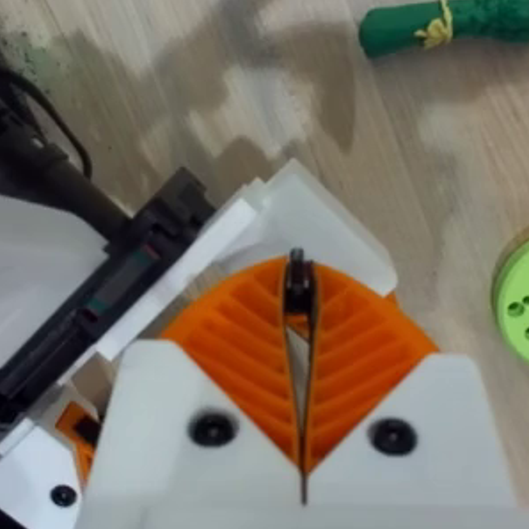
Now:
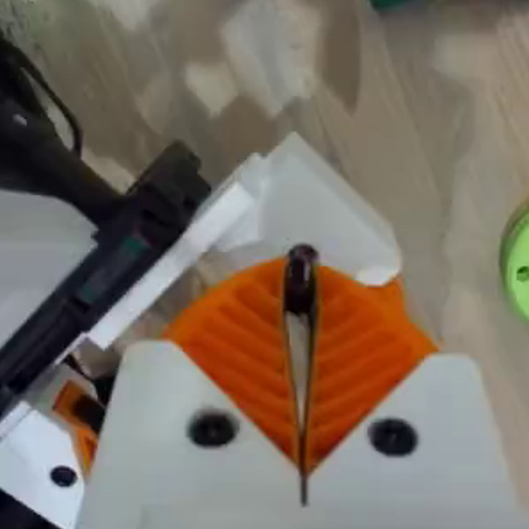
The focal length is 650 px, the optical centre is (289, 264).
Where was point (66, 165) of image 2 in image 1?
[78, 184]
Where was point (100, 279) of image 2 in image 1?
[109, 290]
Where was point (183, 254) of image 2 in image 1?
[189, 266]
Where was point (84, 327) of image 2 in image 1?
[91, 338]
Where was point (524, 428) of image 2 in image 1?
[519, 468]
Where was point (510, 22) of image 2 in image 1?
[494, 70]
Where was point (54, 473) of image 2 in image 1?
[54, 492]
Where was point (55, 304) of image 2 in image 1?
[65, 316]
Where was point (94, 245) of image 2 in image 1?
[105, 257]
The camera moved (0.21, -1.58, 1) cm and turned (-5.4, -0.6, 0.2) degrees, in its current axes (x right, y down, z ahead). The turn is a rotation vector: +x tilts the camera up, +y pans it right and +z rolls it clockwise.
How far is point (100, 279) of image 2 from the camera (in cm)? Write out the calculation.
In image 1: (109, 290)
Lens distortion: small
Corrected for the turn = (109, 290) rotated by (5.4, 0.6, -0.2) degrees = (116, 229)
Disparity in y = 229 - 279 = -50 px
Pixels from centre = 229 - 264 = -35 px
Depth = (focal length × move down - pixels from centre × move ahead) / disparity = (650 × (-1.58) - (-35) × 1) / (-50) = (-1027 - (-35)) / (-50) = -992 / (-50) = 19.8 cm
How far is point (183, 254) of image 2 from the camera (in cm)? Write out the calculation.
In image 1: (189, 266)
Lens distortion: small
Corrected for the turn = (189, 266) rotated by (5.4, 0.6, -0.2) degrees = (195, 205)
Disparity in y = 205 - 254 = -49 px
Pixels from centre = 205 - 264 = -59 px
Depth = (focal length × move down - pixels from centre × move ahead) / disparity = (650 × (-1.58) - (-59) × 1) / (-49) = (-1027 - (-59)) / (-49) = -968 / (-49) = 19.8 cm
